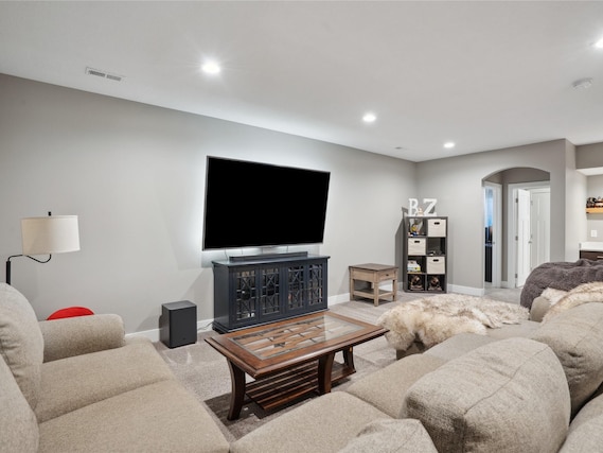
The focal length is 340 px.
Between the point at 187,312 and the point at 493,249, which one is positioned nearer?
the point at 187,312

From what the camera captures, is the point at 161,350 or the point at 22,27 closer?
the point at 22,27

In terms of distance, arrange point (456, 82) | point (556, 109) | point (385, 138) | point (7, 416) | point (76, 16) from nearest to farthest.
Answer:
point (7, 416) → point (76, 16) → point (456, 82) → point (556, 109) → point (385, 138)

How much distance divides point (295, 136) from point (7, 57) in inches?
118

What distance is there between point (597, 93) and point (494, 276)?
4112mm

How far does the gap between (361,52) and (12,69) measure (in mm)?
2754

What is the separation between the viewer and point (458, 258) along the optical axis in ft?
19.8

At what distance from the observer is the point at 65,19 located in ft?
6.87

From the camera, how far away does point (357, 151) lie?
18.1 ft

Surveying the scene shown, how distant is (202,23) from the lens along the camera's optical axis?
2132mm

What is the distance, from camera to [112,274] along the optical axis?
331 centimetres

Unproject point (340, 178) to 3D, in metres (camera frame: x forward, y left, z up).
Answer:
(5.25, -0.61, 0.74)

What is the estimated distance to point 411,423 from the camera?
698mm

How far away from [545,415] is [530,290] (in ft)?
9.32

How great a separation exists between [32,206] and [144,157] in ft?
3.41

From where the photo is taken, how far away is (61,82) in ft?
9.82

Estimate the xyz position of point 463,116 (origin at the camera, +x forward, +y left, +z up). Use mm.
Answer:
(3834, -1834, 1245)

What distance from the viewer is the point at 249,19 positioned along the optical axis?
6.80ft

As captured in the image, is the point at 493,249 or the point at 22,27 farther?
the point at 493,249

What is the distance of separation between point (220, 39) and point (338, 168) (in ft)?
10.4

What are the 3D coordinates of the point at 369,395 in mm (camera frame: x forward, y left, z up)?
(1498, -299, -741)

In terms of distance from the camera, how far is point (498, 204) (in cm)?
644

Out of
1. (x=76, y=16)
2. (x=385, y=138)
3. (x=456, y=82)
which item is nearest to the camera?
(x=76, y=16)
